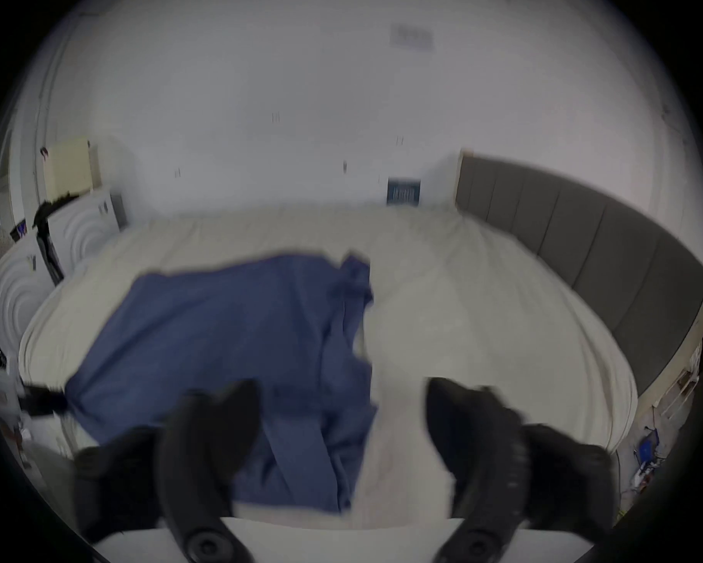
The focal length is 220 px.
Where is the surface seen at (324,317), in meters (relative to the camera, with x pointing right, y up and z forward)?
(-0.042, -0.056, 0.338)

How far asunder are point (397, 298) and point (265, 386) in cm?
27.0

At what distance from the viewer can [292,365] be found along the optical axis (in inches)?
11.05

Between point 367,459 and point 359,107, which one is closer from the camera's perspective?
point 367,459

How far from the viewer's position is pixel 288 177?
1.008 m

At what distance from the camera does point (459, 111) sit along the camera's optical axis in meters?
0.824

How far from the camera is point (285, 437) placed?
0.626 feet

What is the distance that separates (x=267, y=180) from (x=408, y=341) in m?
1.060

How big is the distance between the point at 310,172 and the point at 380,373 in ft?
3.348

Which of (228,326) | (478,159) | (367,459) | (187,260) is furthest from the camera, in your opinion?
(478,159)

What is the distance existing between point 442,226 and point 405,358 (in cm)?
57.0

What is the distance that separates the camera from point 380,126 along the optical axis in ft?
2.916

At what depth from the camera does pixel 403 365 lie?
0.929ft

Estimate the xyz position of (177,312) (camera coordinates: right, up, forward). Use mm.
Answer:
(-344, -61, 338)

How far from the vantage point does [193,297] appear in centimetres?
37.7

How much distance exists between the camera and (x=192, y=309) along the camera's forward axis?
13.72 inches

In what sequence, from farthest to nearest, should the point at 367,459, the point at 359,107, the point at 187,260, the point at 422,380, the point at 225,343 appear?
the point at 359,107, the point at 187,260, the point at 225,343, the point at 422,380, the point at 367,459

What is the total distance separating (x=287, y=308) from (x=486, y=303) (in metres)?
0.380

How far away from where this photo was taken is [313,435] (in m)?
0.196

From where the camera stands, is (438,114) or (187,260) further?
(438,114)

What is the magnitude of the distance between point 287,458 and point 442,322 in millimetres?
306

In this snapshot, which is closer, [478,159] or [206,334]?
[206,334]

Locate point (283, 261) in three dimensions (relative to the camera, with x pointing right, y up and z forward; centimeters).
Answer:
(-14.9, 4.3, 46.3)
